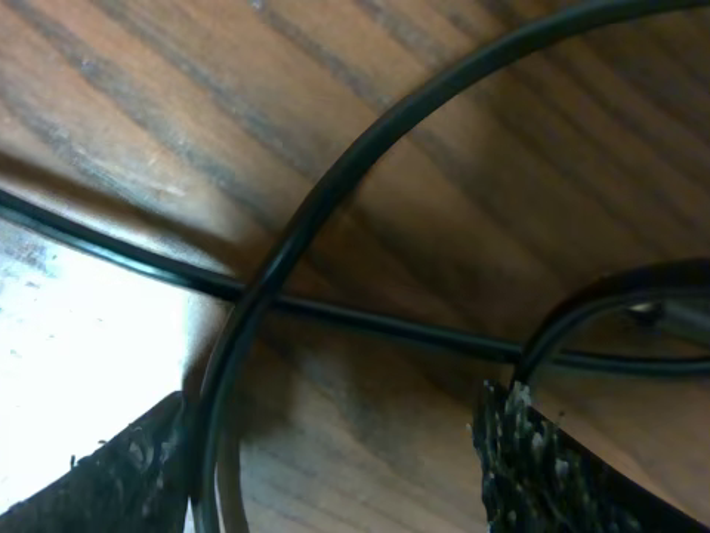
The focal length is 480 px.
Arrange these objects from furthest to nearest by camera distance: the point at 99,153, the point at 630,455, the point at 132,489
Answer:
the point at 630,455
the point at 99,153
the point at 132,489

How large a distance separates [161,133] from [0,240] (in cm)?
3.6

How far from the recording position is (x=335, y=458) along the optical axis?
0.102 meters

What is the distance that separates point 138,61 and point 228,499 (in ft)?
0.291

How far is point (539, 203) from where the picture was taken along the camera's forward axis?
0.095m

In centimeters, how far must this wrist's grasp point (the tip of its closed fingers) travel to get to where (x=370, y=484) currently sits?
1.8

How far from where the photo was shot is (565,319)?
0.098 meters

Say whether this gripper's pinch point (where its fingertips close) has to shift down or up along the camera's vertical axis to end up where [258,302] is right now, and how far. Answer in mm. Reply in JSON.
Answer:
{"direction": "up", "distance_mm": 28}

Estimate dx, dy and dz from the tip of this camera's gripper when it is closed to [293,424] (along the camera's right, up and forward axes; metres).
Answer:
(-0.007, 0.002, 0.004)

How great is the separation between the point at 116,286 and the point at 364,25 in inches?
2.60

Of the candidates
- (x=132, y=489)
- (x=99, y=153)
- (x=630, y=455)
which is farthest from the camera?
(x=630, y=455)

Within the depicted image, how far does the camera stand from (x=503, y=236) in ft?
0.313

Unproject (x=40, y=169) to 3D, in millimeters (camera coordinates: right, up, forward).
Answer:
(-57, 17, 82)

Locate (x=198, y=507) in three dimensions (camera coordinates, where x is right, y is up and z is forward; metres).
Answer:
(-0.031, -0.048, 0.094)

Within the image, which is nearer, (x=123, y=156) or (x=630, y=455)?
(x=123, y=156)

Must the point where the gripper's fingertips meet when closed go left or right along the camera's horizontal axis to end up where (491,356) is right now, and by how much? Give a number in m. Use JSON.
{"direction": "right", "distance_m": 0.034}

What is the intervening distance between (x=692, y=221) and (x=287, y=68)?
8.5 centimetres

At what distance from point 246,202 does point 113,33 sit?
0.119 feet

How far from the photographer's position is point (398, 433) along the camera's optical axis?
10.2cm

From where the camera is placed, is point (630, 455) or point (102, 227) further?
point (630, 455)

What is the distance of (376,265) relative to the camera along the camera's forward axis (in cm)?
9.4

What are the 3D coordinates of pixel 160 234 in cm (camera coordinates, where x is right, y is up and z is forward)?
(-3.6, 0.6, 8.7)

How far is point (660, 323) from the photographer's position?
10.3 cm

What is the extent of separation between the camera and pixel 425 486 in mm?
106

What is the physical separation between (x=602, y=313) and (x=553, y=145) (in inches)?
1.36

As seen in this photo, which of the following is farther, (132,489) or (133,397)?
(133,397)

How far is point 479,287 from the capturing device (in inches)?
3.82
